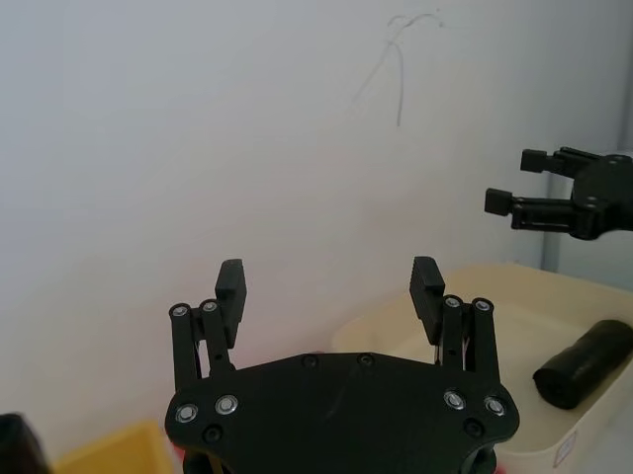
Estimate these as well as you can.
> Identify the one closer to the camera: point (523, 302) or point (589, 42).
point (523, 302)
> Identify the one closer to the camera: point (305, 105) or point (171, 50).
point (171, 50)
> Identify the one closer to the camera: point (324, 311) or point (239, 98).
point (239, 98)
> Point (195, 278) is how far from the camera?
approx. 425 mm
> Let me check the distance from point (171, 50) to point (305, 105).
approx. 149 mm
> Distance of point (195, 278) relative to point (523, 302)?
approx. 497 mm
